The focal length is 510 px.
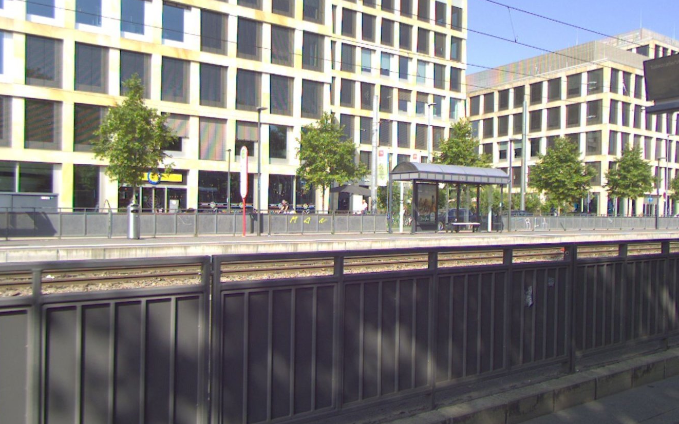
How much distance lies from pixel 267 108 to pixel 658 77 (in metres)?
33.2

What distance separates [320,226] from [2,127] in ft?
71.8

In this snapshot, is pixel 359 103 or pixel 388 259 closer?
pixel 388 259

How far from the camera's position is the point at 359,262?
13.2 meters

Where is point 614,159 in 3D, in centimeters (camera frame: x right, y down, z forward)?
(2896, -529, 5499)

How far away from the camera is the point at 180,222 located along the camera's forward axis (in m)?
17.1

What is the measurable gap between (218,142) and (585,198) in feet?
107

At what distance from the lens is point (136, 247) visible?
40.3 ft

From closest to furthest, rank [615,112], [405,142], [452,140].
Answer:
[452,140] → [405,142] → [615,112]

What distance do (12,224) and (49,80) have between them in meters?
19.9

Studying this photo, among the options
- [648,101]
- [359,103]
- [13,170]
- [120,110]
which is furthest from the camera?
[359,103]

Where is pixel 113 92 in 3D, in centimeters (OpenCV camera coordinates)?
(-1476, -752, 3222)

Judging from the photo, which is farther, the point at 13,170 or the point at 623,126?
the point at 623,126

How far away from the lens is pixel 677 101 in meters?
7.70

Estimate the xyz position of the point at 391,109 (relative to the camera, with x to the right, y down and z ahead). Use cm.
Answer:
(592, -1155, 5923)

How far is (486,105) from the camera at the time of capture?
7905cm

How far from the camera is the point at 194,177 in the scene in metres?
35.5

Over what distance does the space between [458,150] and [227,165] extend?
17711 millimetres

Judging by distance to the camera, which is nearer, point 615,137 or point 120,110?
point 120,110

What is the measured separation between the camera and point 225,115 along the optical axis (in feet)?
120

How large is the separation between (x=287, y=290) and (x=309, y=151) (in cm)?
2708

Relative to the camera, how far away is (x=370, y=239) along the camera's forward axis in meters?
16.4

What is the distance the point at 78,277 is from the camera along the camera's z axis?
9489 mm
